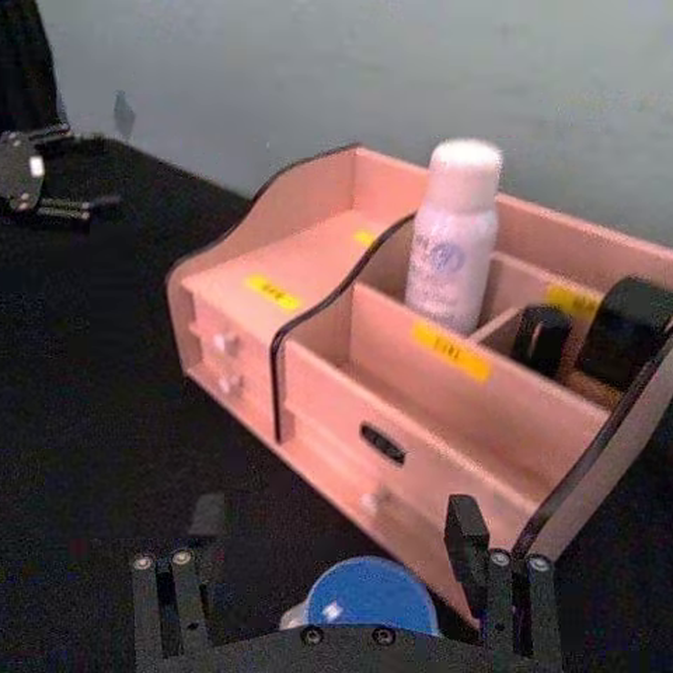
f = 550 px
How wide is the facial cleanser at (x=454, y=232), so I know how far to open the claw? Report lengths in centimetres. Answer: 4.3 centimetres.
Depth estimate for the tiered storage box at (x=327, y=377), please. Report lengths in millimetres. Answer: 299 millimetres.
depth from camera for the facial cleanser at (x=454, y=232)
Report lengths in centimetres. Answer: 28.3 centimetres.
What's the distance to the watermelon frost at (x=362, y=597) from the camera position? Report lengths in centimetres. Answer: 23.0 centimetres.
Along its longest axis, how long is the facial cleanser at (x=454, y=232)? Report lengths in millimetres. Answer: 99 millimetres.
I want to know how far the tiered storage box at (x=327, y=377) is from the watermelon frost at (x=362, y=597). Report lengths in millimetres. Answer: 112 millimetres.
